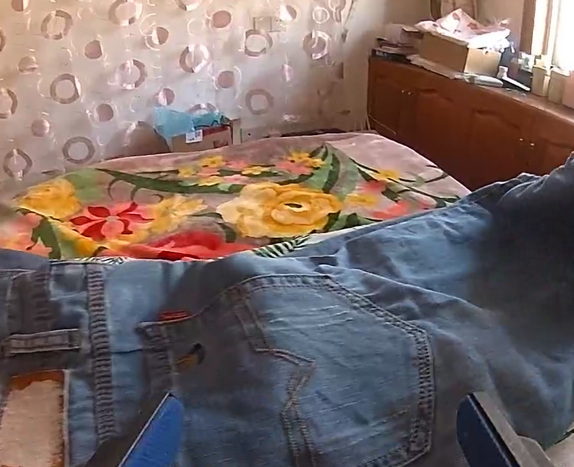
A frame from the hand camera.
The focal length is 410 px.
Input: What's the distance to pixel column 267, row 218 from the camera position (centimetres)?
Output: 93.5 centimetres.
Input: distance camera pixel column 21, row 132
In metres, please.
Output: 1.544 metres.
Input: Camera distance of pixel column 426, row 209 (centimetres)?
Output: 97.7 centimetres.
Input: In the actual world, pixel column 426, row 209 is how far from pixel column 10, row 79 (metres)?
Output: 1.757 metres.
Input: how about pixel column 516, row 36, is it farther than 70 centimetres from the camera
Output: Yep.
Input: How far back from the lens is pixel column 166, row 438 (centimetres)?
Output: 9.4 centimetres.
